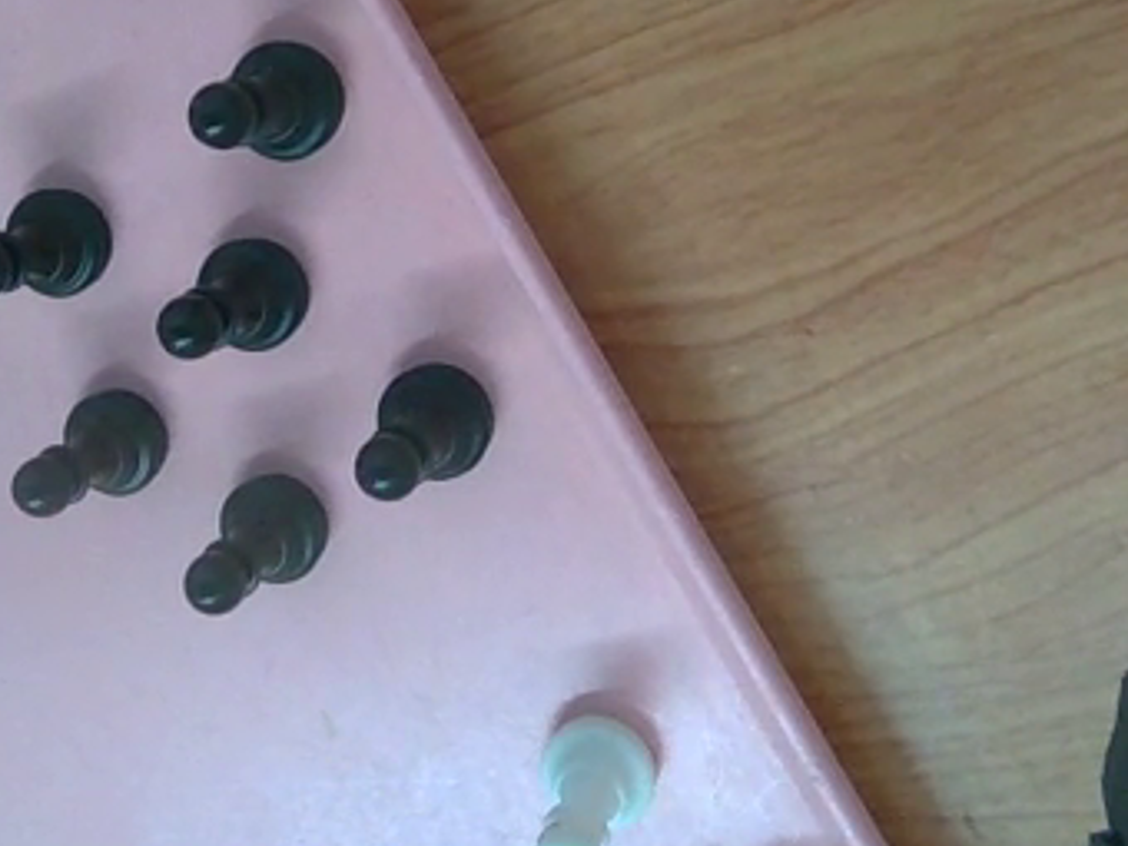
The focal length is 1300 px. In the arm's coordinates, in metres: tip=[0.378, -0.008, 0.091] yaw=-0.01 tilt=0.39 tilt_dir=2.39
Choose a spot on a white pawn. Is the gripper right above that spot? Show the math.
White pawn: pixel (598, 764)
Going straight down, the gripper lands at: (680, 380)
Gap right in the picture ≈ -0.007 m
Gap up in the picture ≈ -0.053 m
Picture right, in the arm's axes = (cos(yaw), sin(yaw)) = (cos(-0.01), sin(-0.01)) = (1.000, -0.010)
Picture up, in the arm's axes = (-sin(yaw), cos(yaw)) = (0.010, 1.000)
Move = gap right × picture right + gap up × picture up = -0.007 × (1.000, -0.010) + (-0.053) × (0.010, 1.000) = (-0.008, -0.053) m
Goal = tip + move = (0.378, -0.008) + (-0.008, -0.053) = (0.370, -0.061) m
Distance to move = √((-0.008)² + (-0.053)²) = 0.054 m
Lined up (within 0.02 m)? 0.054 ≥ 0.02, so no
